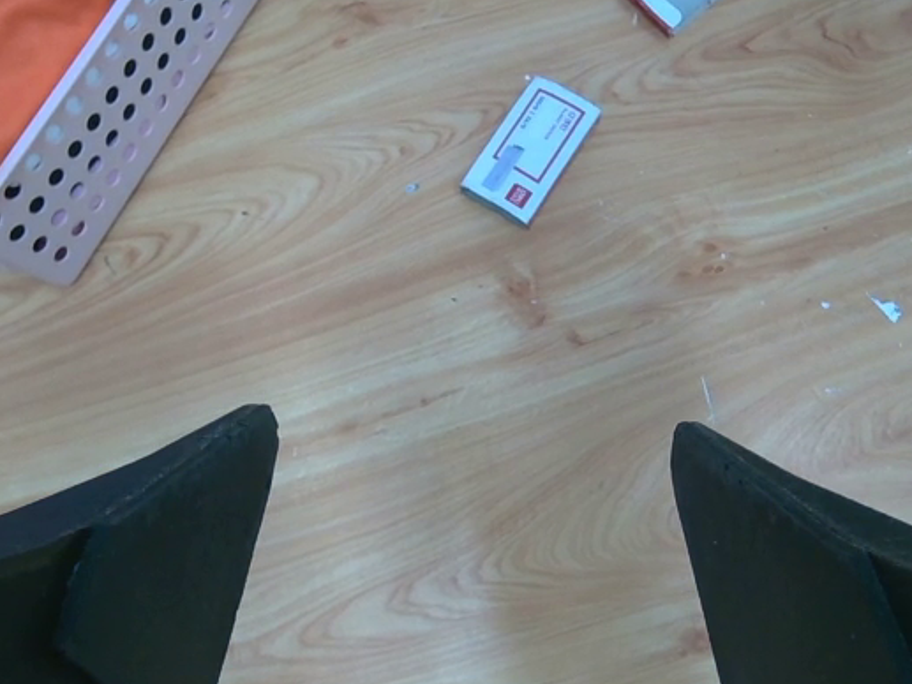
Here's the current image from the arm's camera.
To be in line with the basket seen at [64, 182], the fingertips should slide 0.188 metres left.
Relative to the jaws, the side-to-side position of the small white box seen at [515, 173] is 0.017 metres right.
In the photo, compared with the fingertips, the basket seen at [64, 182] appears higher.
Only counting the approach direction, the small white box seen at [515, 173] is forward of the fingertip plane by 0.193 metres.
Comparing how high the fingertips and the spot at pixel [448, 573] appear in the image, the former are higher.
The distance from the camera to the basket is 0.308 metres.
